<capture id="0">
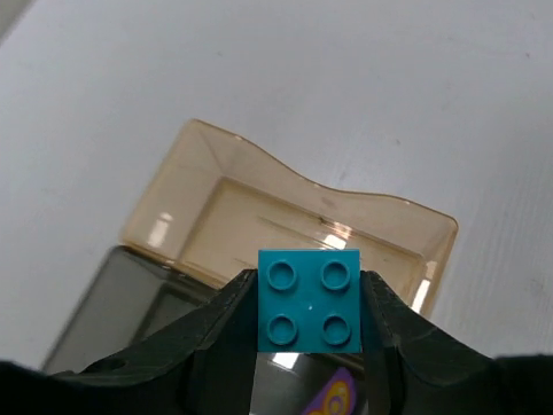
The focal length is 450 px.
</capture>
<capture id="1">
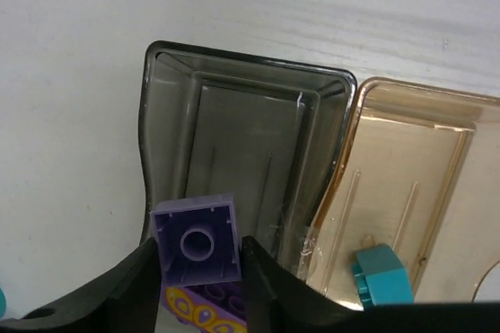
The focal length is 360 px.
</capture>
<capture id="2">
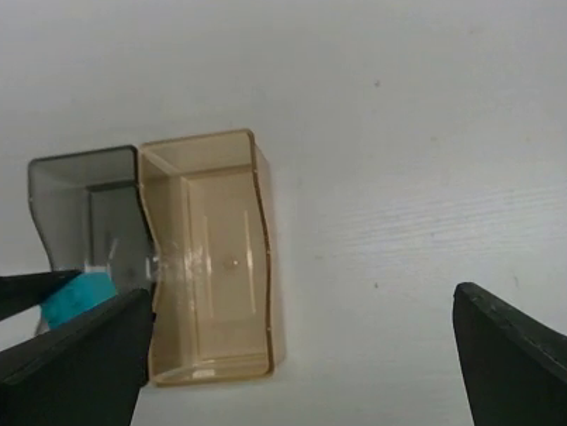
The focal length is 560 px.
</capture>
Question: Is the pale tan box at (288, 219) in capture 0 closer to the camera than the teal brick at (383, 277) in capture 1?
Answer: No

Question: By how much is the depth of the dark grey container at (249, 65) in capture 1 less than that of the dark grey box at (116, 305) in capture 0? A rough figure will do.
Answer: 4 inches

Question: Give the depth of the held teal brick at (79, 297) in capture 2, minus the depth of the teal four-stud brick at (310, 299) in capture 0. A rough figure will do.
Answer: 5 inches

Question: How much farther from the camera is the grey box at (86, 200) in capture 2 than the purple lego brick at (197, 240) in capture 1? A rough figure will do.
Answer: 12 inches

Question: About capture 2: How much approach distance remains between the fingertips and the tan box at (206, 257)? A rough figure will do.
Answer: Around 7 inches

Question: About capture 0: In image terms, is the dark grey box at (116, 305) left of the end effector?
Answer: Yes

